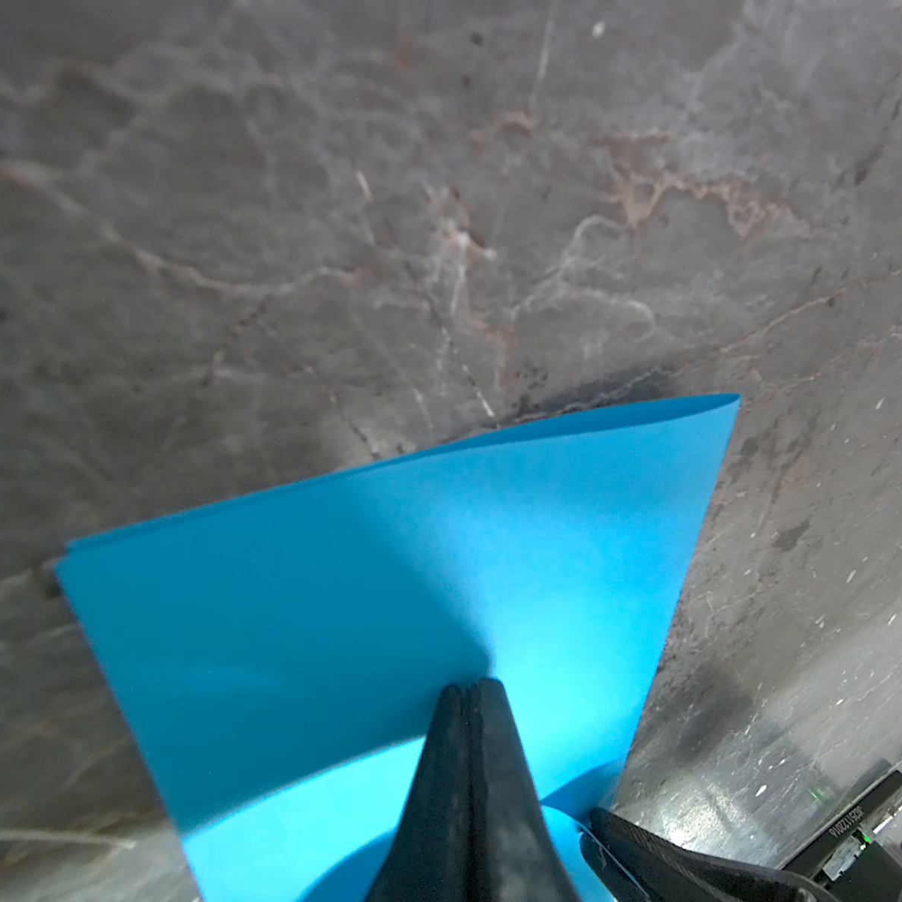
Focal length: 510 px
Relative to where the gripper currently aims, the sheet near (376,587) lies 1.3 centimeters to the left and 3.5 centimeters up.
